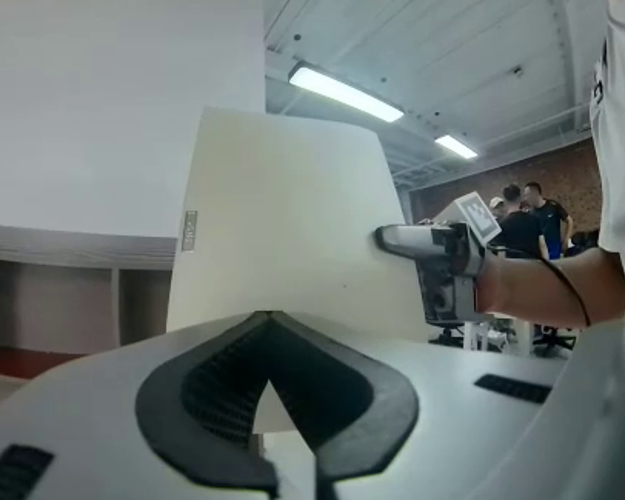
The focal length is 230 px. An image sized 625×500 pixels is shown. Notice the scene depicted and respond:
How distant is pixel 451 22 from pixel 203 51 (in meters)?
2.047

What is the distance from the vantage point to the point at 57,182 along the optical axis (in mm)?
309

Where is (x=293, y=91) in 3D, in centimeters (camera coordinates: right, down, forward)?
(-14.6, -160.7, 201.0)

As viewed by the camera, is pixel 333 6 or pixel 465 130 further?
pixel 465 130

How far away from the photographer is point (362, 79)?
1955mm

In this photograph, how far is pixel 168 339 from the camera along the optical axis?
3.20 inches

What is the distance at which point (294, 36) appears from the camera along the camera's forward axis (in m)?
1.333

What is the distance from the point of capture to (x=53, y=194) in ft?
1.002

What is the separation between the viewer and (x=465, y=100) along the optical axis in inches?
93.46

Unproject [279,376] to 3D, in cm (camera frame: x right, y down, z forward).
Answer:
(-1.4, 6.2, 11.1)

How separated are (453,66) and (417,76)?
386 millimetres

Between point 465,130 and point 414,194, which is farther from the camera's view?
point 414,194

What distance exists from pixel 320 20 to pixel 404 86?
1.298m

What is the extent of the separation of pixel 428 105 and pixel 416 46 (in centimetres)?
111.7

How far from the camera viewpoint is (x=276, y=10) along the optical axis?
106.5 centimetres

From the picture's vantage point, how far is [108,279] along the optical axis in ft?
1.260

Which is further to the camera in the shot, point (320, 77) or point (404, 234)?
point (320, 77)

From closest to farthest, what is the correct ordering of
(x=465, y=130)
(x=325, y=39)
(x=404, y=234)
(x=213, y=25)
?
(x=404, y=234) < (x=213, y=25) < (x=325, y=39) < (x=465, y=130)

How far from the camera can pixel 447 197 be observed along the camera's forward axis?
485.4cm

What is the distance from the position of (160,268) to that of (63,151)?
38.5 cm

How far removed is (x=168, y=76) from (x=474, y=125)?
13.606ft

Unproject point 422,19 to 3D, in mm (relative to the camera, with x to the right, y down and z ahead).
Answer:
(977, -1694, 1215)

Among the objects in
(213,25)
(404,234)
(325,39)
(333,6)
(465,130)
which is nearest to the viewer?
(404,234)
